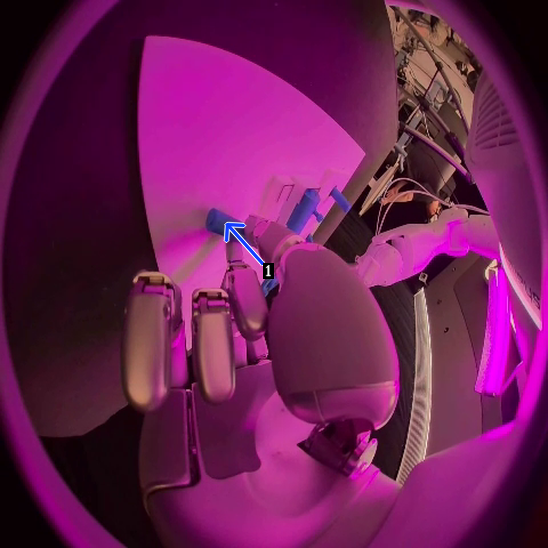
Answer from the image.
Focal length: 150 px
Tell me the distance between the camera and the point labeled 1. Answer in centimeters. The camera is 11.2 centimetres from the point labeled 1.
